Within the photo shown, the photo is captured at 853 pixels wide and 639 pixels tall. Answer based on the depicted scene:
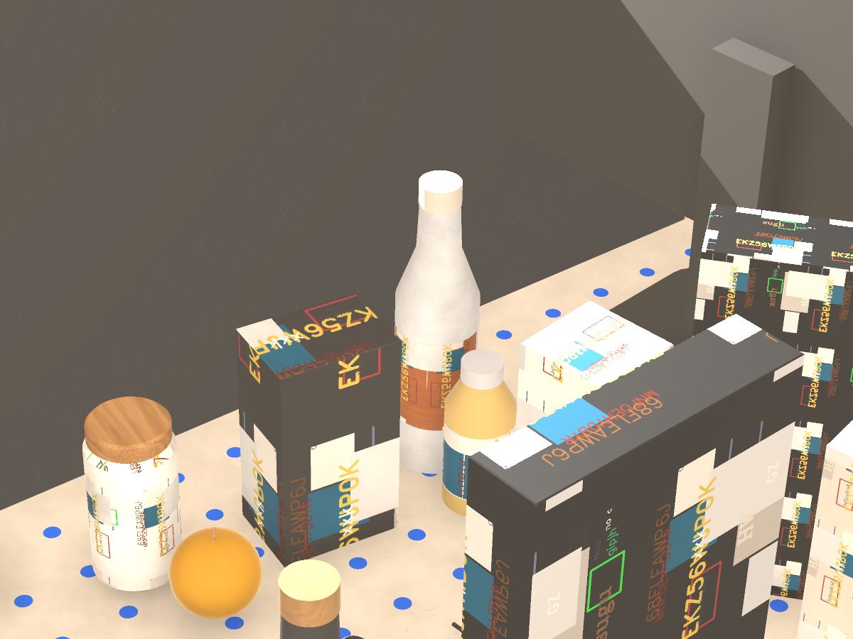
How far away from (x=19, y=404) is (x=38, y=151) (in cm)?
22.5

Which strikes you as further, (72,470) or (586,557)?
(72,470)

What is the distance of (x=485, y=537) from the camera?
1.17 m

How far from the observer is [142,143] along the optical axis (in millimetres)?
1735

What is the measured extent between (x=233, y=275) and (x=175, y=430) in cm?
15.0

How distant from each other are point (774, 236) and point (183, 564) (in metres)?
0.44

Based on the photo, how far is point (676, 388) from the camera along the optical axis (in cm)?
120.5

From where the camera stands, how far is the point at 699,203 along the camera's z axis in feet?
5.40

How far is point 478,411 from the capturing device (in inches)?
60.33

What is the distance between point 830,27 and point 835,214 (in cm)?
14.2

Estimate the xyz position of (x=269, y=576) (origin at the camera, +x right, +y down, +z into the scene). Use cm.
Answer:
(-10.8, 17.7, 152.5)

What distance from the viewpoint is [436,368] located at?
1.57m

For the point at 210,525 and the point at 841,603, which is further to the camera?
the point at 210,525

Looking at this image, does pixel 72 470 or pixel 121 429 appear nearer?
pixel 121 429

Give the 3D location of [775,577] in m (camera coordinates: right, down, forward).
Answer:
(0.237, 0.175, 1.510)

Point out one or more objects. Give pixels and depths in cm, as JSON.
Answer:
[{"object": "jar", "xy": [131, 493], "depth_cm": 145.3}]

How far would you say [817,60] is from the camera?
1545mm

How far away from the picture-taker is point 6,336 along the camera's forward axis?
174.2 centimetres
